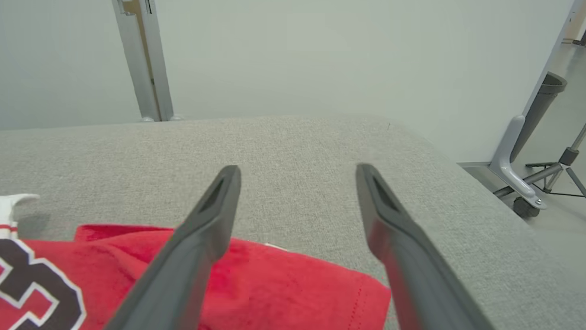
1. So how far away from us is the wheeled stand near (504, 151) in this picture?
85.2 cm.
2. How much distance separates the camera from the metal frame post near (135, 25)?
56.8 cm.
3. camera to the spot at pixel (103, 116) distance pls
65.3 cm.
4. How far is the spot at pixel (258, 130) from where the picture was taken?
39.4 cm.
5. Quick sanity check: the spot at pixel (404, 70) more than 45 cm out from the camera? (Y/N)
Y.
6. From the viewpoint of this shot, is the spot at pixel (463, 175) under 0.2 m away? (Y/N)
N.
